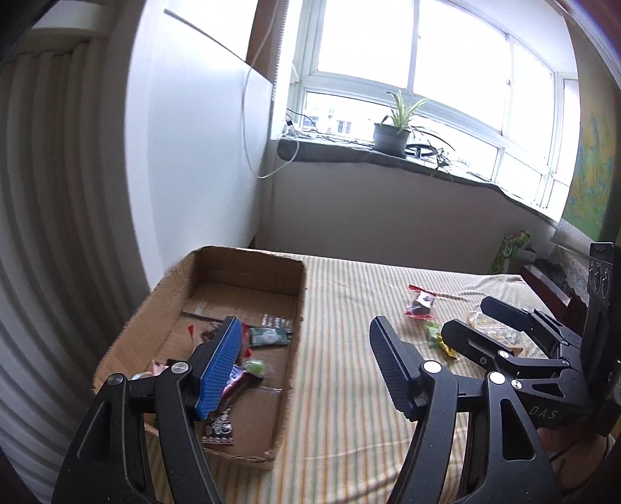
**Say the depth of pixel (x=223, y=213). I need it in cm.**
Around 46.6 cm.

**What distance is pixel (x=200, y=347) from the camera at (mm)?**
Maybe 86 mm.

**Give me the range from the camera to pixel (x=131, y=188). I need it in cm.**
Roughly 16.8 cm.

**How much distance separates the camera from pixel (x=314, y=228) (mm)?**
Close to 856 mm.

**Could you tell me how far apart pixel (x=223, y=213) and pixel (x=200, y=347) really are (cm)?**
My estimate is 42.1 cm.

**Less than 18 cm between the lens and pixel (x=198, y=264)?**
No.

